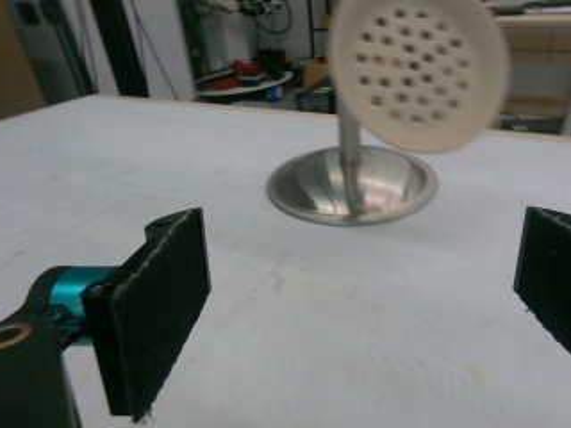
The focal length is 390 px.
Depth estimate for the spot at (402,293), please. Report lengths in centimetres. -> about 21.4 cm
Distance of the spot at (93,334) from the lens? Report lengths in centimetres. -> about 6.7 cm
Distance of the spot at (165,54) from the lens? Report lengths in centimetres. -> about 242.3 cm
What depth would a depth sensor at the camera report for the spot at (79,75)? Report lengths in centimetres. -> about 144.0 cm
